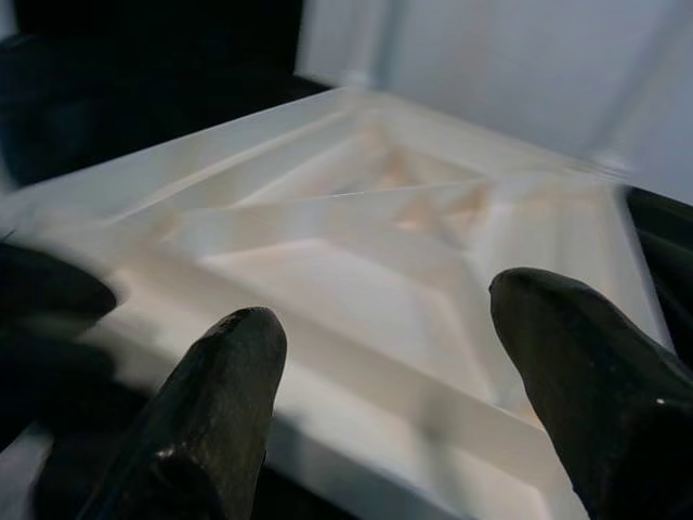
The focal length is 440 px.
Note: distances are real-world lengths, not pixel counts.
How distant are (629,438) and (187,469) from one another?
0.06 meters

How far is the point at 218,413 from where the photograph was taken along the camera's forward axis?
65 mm

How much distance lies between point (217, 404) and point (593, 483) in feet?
0.19

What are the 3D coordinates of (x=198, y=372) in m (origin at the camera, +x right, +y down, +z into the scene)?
(-0.023, 0.018, 0.068)

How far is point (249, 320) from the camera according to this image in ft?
0.30

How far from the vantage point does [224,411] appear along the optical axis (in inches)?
2.63

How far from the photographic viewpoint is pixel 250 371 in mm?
79

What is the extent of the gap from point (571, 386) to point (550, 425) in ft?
0.04

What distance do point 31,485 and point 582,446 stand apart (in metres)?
0.19

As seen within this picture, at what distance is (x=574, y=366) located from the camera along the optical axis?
0.07 metres

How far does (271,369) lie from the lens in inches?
3.70

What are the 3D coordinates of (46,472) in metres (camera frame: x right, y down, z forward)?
(-0.113, 0.082, 0.164)

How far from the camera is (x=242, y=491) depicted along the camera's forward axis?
0.07 meters

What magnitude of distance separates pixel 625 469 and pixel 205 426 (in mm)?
59

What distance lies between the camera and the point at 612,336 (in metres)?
0.07

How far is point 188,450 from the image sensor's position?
5.8cm

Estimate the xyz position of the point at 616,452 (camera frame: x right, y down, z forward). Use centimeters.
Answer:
(3.7, 2.7, 6.0)
